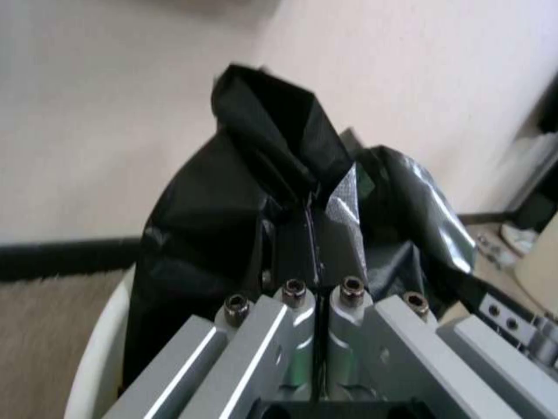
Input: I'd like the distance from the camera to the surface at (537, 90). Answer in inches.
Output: around 35.5 in
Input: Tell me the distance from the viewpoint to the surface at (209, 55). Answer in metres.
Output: around 0.371 m
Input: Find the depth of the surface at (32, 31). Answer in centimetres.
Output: around 27.5 cm
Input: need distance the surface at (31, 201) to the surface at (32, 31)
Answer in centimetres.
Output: around 16.0 cm
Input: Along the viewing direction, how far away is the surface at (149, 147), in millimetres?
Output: around 391 mm
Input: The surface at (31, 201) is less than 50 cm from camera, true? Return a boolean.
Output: true
